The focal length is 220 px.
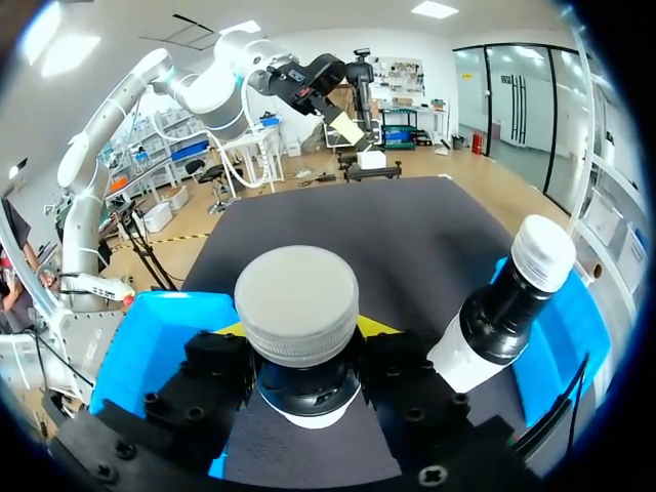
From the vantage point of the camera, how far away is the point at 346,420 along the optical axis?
0.526 feet

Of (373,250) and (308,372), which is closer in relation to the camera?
(308,372)

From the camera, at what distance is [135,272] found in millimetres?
1607

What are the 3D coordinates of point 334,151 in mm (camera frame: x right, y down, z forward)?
(313, -1497, 3441)

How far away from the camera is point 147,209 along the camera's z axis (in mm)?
2715

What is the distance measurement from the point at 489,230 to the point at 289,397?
1.579 feet

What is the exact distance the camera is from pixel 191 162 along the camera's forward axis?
2.13 metres

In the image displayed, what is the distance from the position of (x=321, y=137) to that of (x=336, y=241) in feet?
12.47

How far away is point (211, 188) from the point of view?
3.02 metres

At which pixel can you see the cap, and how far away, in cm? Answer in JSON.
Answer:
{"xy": [298, 301], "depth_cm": 7.2}

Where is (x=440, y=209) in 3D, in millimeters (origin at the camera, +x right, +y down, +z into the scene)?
(287, -70, 441)

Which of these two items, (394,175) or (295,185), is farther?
(295,185)

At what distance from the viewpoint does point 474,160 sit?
273.1cm

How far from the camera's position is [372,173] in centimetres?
225.1

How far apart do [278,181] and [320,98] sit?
8.764 ft

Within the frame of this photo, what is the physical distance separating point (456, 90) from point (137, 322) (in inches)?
212.09

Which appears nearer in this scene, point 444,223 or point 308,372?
point 308,372

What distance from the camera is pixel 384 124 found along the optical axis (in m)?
3.33
